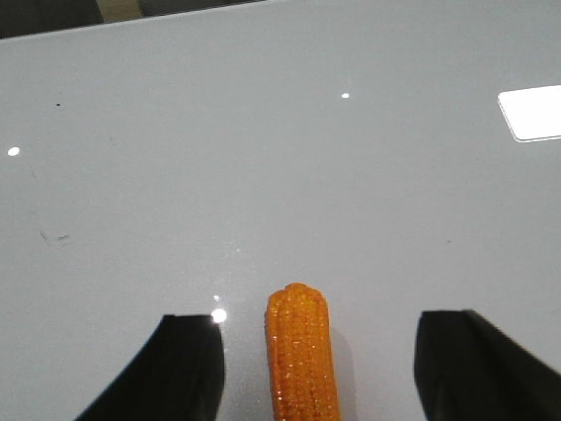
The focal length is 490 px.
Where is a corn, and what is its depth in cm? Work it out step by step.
Location: (303, 378)
Edge pixels: (270, 380), (334, 372)
Apparent size = sqrt((334 - 270)**2 + (380 - 372)**2) = 64 px
True size ~ 4.1 cm
Distance from the camera = focal length * true size / apparent size = 490 * 4.1 / 64 = 31.4 cm
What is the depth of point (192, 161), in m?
0.503
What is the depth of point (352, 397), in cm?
33.7
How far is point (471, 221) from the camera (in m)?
0.417
